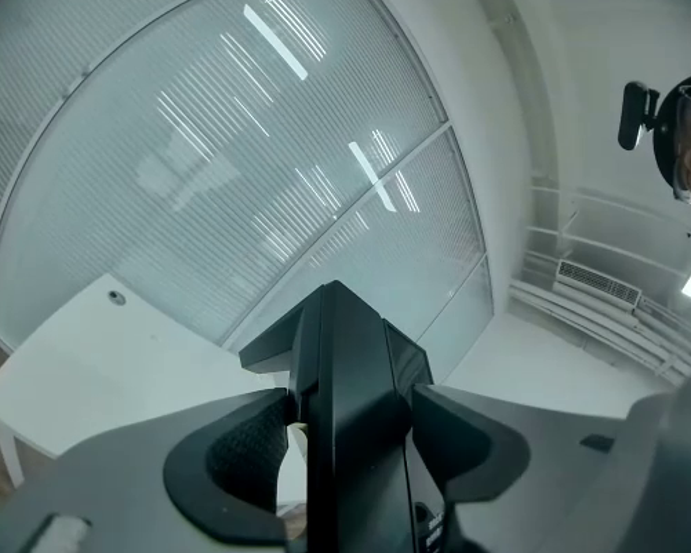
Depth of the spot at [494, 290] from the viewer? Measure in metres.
around 2.00m

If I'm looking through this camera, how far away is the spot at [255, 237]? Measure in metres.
around 0.77m

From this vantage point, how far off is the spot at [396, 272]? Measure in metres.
around 1.19m

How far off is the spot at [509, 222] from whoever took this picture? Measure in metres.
around 1.74m

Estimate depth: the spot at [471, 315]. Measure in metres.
around 1.91m

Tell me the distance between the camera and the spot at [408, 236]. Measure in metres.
around 1.16m

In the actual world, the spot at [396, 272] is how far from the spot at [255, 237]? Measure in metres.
around 0.78m

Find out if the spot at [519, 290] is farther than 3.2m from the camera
no

